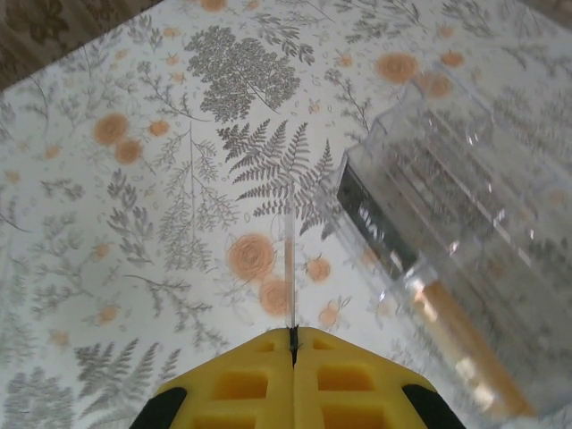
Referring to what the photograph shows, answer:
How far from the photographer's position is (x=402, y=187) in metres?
0.301

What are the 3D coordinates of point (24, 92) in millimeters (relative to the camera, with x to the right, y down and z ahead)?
(-313, -144, 408)

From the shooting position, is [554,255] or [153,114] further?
[153,114]

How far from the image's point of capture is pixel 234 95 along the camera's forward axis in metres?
0.364

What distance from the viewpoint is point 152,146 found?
0.353 metres

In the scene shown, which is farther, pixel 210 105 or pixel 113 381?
pixel 210 105

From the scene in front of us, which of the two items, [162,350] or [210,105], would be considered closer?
[162,350]

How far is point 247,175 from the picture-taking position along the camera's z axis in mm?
325

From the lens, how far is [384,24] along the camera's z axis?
1.229ft

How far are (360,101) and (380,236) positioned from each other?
0.151 m

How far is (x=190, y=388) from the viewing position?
6.4 centimetres

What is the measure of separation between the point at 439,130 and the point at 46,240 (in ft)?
1.253

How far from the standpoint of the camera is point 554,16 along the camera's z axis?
0.350 m

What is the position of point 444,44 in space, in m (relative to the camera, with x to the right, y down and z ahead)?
(0.160, -0.174, 0.354)

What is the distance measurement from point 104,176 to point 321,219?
0.727ft

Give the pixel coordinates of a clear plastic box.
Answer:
[465, 196]

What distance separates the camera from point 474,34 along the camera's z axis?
0.354 metres

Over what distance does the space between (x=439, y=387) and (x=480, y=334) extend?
61 millimetres
